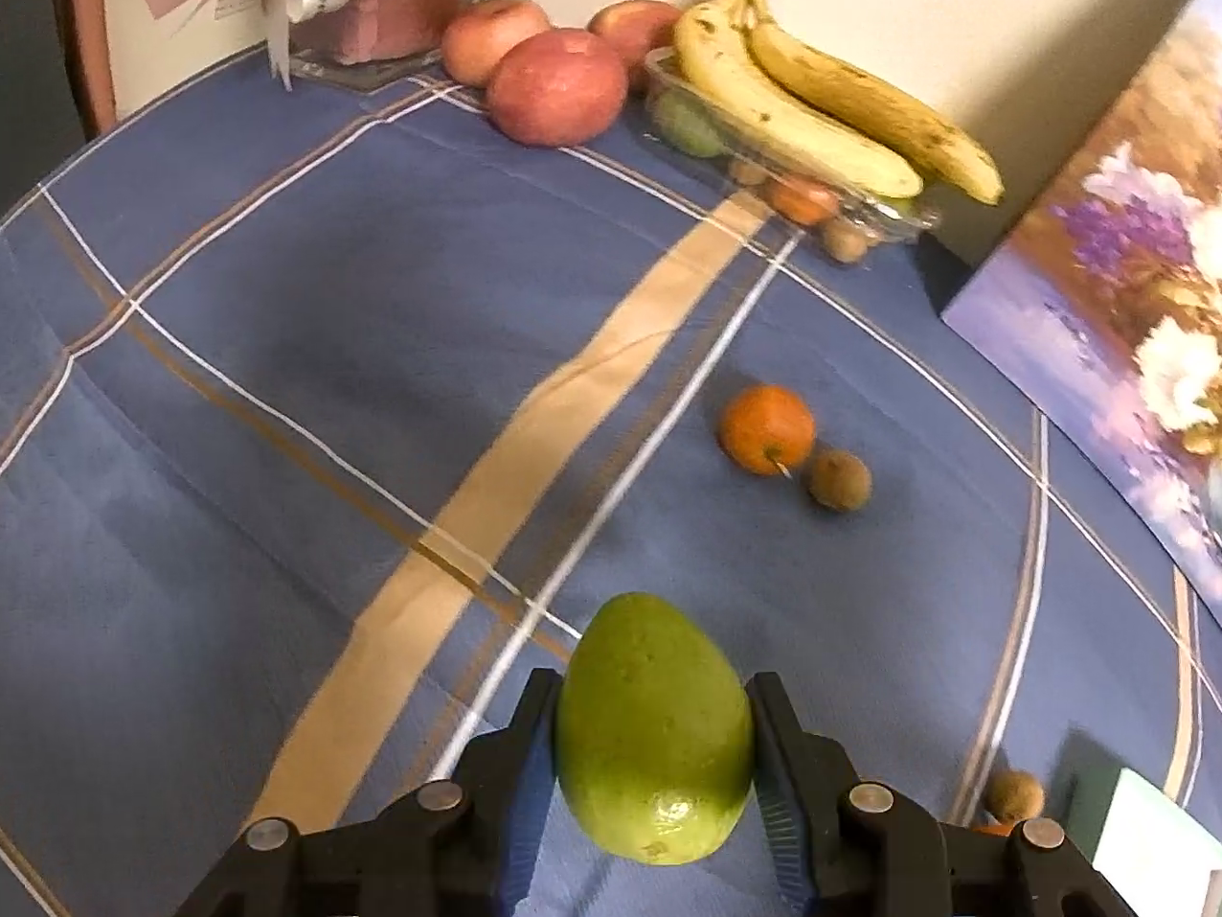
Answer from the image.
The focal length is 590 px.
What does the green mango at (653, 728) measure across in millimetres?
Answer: approximately 33mm
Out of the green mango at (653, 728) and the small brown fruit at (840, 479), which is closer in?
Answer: the green mango
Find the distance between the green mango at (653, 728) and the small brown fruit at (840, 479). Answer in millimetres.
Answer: approximately 162mm
